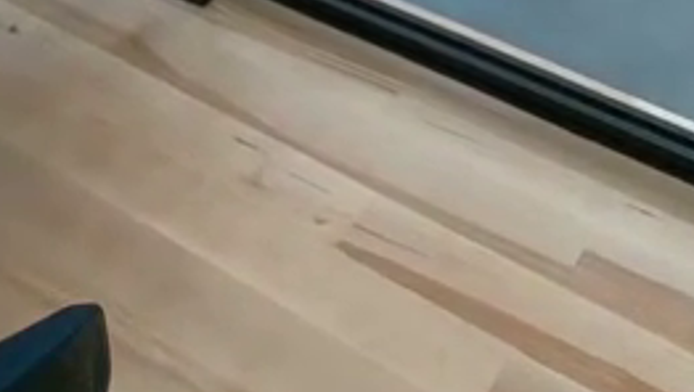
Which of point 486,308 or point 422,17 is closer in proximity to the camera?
point 486,308

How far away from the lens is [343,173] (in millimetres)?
504

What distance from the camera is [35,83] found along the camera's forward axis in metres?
0.562

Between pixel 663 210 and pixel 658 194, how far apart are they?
0.42 inches

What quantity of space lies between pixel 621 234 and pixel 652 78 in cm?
129.7

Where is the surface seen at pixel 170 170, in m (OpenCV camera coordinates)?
(-0.105, -0.015, 0.515)

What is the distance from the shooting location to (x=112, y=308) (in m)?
0.464

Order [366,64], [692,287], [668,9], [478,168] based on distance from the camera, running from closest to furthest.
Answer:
[692,287], [478,168], [366,64], [668,9]

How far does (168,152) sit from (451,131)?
0.564 feet

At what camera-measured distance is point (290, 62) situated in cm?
55.7

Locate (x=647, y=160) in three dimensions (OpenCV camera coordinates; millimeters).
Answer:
(174, -21, 491)

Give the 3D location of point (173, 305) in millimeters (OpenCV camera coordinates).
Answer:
(-92, 59, 462)

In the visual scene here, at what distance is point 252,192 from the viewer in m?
0.501

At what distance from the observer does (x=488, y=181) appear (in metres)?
0.493

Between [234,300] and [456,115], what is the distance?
0.176 meters

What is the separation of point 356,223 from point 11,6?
1.017 ft

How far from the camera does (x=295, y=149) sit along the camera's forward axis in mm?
517

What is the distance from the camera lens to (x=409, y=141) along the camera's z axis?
0.513 m

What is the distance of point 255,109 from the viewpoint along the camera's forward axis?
537 millimetres

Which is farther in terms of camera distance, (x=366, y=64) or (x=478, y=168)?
(x=366, y=64)

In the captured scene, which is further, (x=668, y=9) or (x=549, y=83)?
(x=668, y=9)

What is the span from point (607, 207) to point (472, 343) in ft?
0.374

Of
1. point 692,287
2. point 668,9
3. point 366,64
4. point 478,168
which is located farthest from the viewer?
point 668,9
